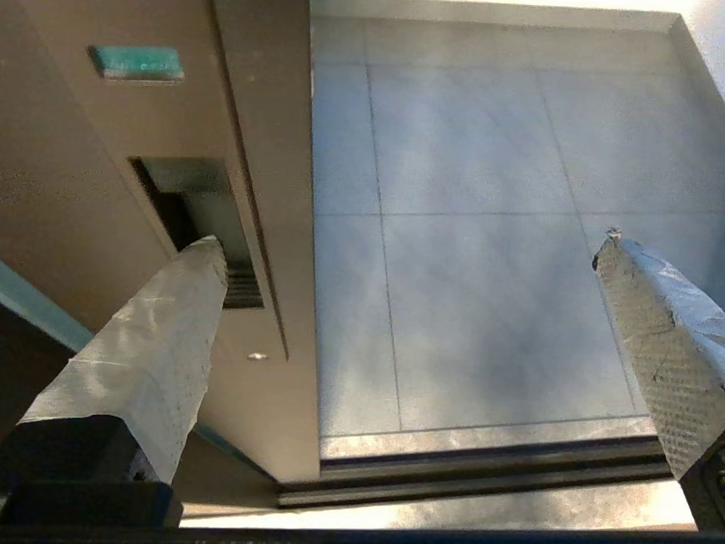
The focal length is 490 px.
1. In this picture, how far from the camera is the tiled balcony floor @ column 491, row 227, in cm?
Roughly 140 cm from the viewpoint.
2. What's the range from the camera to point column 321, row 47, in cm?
The camera is 162 cm from point column 321, row 47.
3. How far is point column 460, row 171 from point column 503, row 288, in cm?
I'd say 39 cm.
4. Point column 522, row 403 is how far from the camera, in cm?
The camera is 119 cm from point column 522, row 403.
